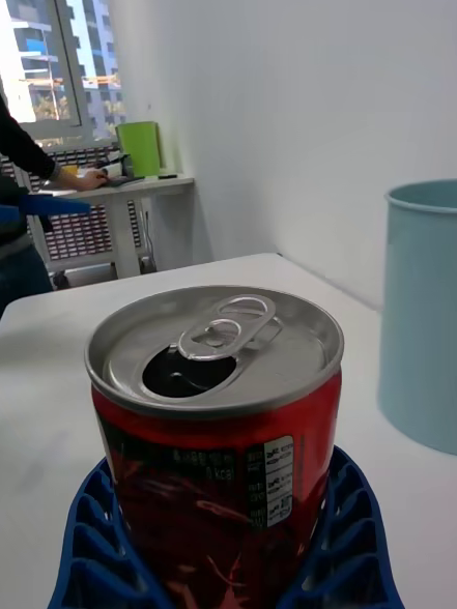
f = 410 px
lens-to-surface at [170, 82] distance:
161 cm
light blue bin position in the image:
[429, 312]
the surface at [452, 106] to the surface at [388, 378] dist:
31 cm
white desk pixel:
[50, 395]
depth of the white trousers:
not in frame
